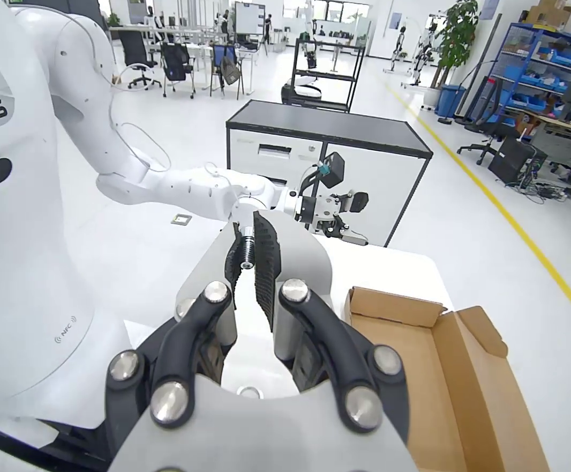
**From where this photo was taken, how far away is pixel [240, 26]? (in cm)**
around 453.8 cm

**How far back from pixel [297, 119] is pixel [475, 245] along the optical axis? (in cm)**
around 99.3 cm

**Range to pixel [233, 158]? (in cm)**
around 102.2 cm

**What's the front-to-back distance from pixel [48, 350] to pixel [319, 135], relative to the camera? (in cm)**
around 60.5 cm

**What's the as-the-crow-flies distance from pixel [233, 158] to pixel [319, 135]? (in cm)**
around 35.2 cm

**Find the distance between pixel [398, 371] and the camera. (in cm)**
around 7.2 cm

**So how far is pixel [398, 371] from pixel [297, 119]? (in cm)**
around 106.2 cm

